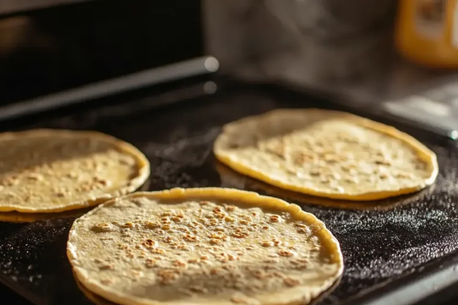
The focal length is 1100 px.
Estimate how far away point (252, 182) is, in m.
0.697
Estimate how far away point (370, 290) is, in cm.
56.3
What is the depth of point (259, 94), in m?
0.847
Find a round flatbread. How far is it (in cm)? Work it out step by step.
Position in the image: (203, 254)
Opposite edges: (67, 248), (341, 259)
Apparent size = √((341 − 67)² + (259 − 248)²) = 274 px
Real size ≈ 15.0 cm
Depth = focal length × real size ÷ apparent size = 1100 × 15.0 ÷ 274 = 60.2 cm
